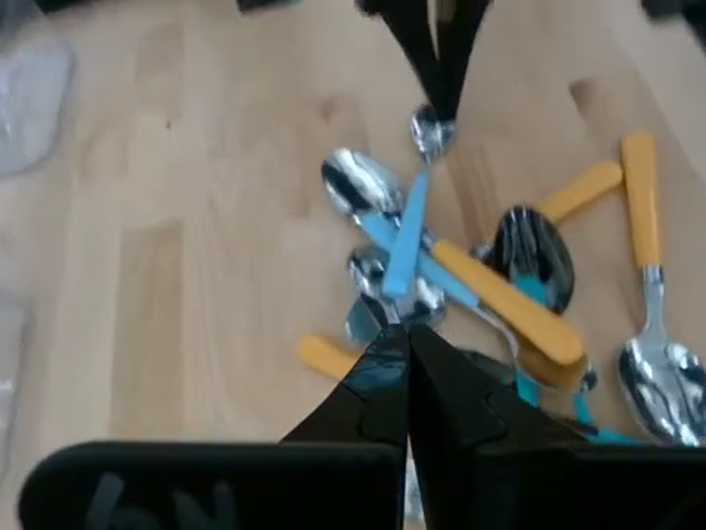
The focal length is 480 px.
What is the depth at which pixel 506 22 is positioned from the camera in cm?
36.0

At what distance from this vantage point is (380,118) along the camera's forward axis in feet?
1.128

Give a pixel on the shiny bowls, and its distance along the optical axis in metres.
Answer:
[389, 308], 0.259 metres

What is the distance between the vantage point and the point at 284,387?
272 millimetres

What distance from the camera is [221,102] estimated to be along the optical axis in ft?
1.250

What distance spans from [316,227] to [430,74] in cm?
12.0

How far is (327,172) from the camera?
31.5 centimetres

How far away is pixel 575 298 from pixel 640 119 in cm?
13.3

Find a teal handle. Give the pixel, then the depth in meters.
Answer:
(530, 281), 0.258 meters

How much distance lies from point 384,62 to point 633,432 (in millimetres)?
296

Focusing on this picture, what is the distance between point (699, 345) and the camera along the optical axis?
9.44 inches

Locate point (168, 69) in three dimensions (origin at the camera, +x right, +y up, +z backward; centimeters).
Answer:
(-15.9, 16.7, -41.0)

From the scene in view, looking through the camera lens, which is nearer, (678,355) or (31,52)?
(678,355)

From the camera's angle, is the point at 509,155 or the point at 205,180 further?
the point at 205,180

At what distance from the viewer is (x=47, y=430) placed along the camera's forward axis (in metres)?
0.288

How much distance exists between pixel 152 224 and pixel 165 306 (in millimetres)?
68

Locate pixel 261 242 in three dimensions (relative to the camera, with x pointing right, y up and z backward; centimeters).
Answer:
(-6.1, 1.5, -31.8)

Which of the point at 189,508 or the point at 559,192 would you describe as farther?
the point at 559,192

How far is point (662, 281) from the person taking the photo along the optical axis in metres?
0.250
